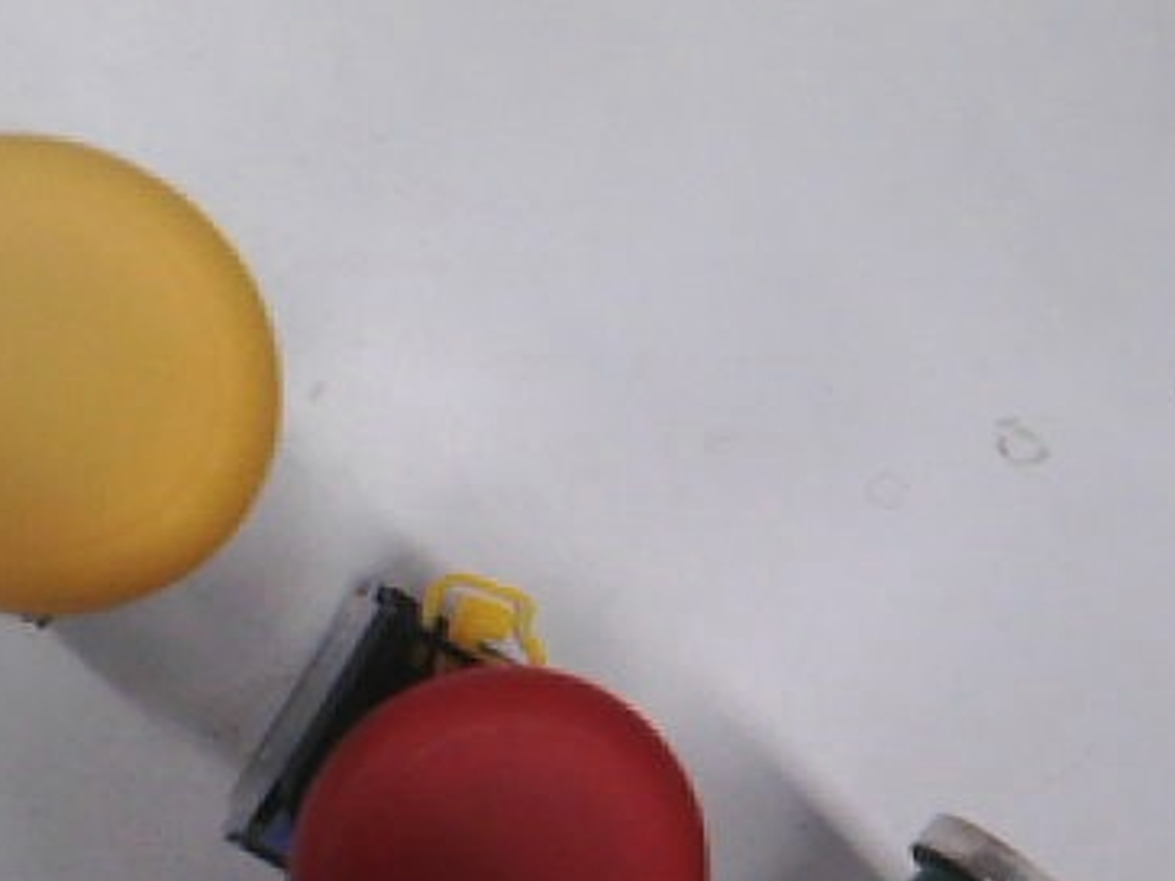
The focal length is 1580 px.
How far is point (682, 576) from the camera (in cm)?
22.8
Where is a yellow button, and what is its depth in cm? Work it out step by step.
Pixel: (30, 356)
Edges: (27, 137), (27, 611)
Span in pixels = 611 − 137 = 474 px
True span ≈ 3.8 cm
Distance = focal length × true span / span in pixels = 1580 × 3.8 / 474 = 12.7 cm
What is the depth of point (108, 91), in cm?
20.1
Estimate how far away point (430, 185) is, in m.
0.214
